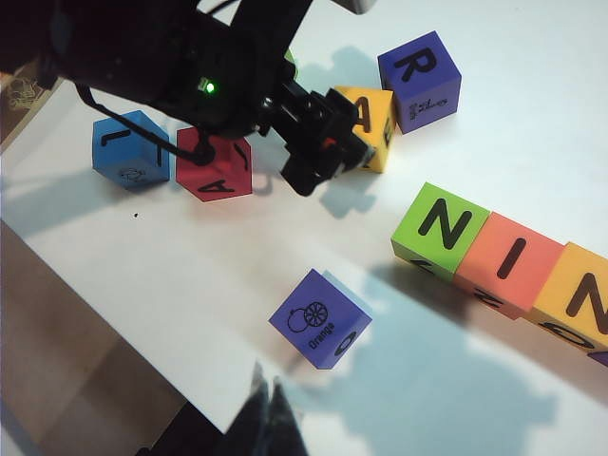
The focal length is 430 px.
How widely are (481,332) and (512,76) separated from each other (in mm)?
230

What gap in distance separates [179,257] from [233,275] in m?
0.061

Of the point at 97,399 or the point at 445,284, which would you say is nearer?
the point at 445,284

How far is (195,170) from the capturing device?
1.255 ft

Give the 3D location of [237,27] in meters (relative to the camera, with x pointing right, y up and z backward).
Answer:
(-0.040, 0.110, -0.239)

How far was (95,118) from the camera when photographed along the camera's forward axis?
0.503 m

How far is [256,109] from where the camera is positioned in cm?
25.4

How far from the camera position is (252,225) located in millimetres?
412

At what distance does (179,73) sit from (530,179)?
28.9cm

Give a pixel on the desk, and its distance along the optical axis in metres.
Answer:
(190, 284), 0.411 metres

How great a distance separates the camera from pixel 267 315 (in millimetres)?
383

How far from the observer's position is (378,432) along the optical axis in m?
0.333

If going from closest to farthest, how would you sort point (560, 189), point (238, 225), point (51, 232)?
point (560, 189)
point (238, 225)
point (51, 232)

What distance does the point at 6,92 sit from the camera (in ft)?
1.603

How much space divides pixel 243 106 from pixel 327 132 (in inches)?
2.01

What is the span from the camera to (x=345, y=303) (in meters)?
0.317

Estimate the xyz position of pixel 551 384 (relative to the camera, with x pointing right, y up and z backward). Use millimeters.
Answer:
(175, -114, -314)

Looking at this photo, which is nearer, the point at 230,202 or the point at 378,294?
the point at 378,294
